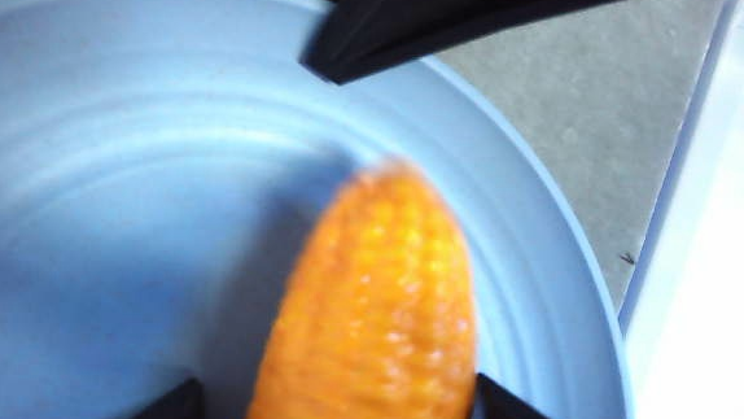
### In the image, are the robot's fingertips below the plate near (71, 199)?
Yes

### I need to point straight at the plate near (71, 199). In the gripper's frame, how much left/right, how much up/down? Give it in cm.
Left: 5.8 cm; up: 3.7 cm

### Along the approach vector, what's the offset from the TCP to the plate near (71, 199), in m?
0.017 m

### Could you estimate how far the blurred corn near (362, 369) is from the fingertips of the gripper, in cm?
1.8 cm

